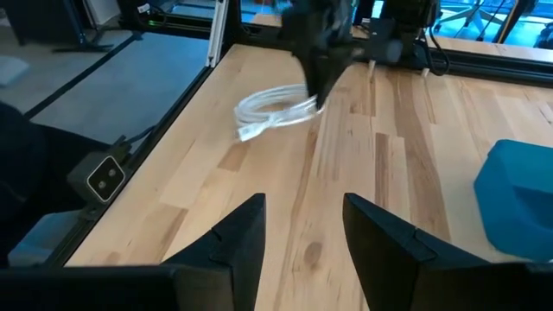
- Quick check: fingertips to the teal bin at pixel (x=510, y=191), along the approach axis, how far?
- 16.9 centimeters
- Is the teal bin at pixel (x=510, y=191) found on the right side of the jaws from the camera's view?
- yes
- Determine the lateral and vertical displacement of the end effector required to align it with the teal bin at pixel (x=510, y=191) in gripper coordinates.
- 23.3 centimeters to the right, then 8.4 centimeters down
